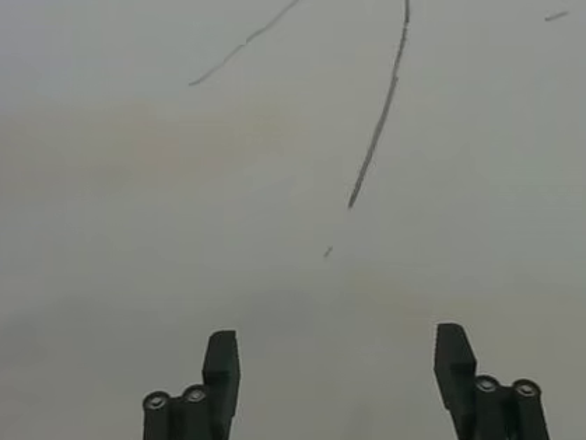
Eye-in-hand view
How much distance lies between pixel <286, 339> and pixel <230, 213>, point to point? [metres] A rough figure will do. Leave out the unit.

0.07

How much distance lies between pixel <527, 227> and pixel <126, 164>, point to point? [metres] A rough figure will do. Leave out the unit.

0.18

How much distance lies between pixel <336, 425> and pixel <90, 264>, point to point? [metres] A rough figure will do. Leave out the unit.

0.15

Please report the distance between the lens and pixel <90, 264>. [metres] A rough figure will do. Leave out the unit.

0.28

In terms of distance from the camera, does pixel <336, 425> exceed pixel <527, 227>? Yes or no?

Yes.

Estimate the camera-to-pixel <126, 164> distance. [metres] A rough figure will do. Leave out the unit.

0.25

